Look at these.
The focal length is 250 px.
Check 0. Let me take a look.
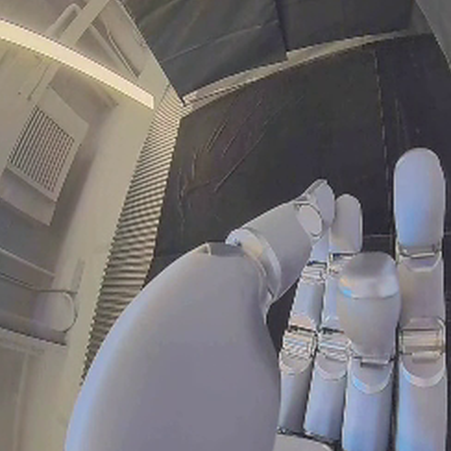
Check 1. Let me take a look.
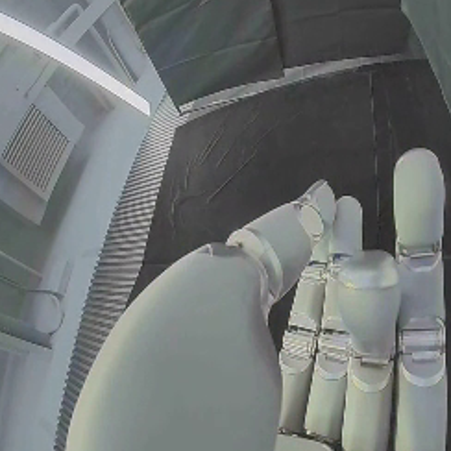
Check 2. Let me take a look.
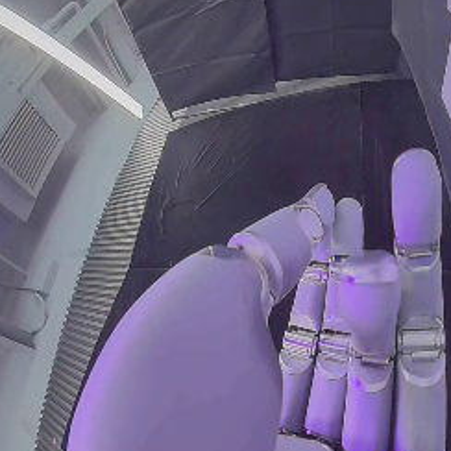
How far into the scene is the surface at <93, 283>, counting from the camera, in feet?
about 3.9 feet

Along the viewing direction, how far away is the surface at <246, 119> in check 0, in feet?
about 3.6 feet

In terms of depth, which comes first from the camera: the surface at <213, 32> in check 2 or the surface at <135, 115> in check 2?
the surface at <213, 32> in check 2

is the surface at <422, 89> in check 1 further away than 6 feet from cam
no

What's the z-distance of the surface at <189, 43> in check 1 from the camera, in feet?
about 3.7 feet

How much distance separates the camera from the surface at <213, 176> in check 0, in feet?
about 3.5 feet

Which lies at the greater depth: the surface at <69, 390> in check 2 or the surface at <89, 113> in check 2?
the surface at <89, 113> in check 2

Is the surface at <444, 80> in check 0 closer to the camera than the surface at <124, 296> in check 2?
yes

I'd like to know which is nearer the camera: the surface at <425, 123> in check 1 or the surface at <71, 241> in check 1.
the surface at <425, 123> in check 1

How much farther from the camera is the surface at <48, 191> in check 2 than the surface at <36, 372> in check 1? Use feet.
1.7 feet

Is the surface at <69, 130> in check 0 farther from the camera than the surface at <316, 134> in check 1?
yes

